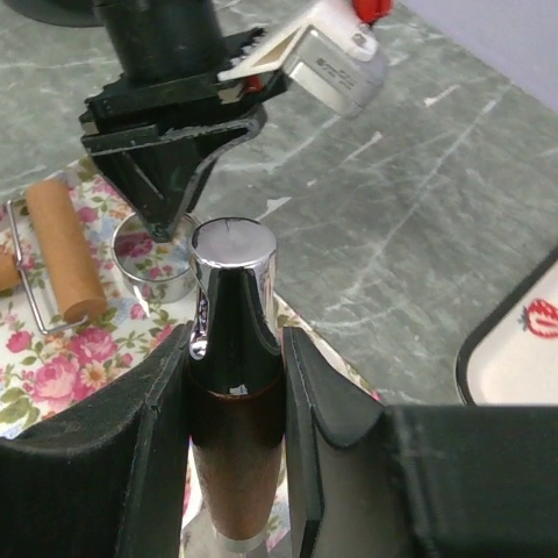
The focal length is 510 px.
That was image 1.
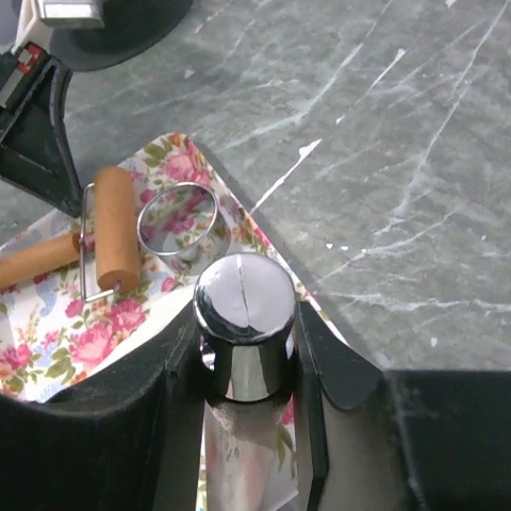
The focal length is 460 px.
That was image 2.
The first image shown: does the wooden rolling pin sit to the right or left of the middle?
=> Left
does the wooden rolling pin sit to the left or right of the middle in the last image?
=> Left
